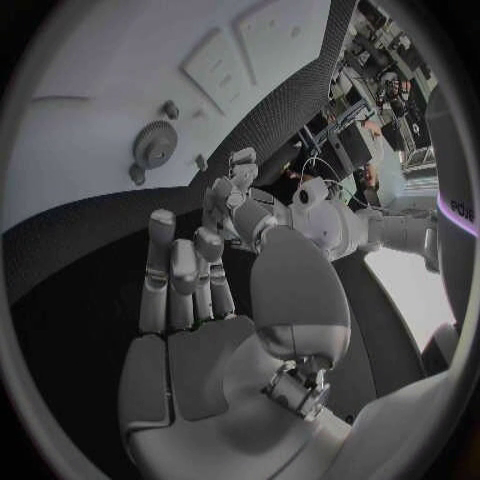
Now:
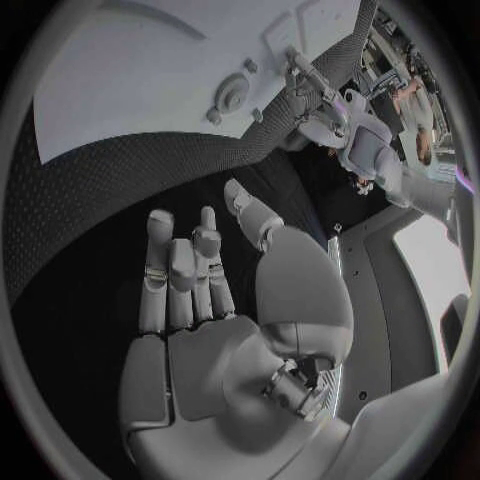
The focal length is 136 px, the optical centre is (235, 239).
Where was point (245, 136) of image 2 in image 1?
[191, 185]
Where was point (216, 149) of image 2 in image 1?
[159, 200]
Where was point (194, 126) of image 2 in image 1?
[118, 186]
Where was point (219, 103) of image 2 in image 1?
[138, 160]
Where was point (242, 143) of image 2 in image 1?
[193, 190]
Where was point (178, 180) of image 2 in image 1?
[119, 234]
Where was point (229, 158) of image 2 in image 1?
[180, 205]
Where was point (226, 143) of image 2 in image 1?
[171, 193]
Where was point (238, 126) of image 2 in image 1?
[180, 175]
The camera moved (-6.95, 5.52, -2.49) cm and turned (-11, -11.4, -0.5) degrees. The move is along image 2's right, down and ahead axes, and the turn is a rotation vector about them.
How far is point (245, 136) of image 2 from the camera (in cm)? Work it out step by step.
In image 1: (191, 185)
Lens distortion: too large to triangulate
Depth ~ 35.2 cm
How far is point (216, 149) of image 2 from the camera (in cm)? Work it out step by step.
In image 1: (159, 200)
Lens distortion: too large to triangulate
Depth ~ 31.2 cm
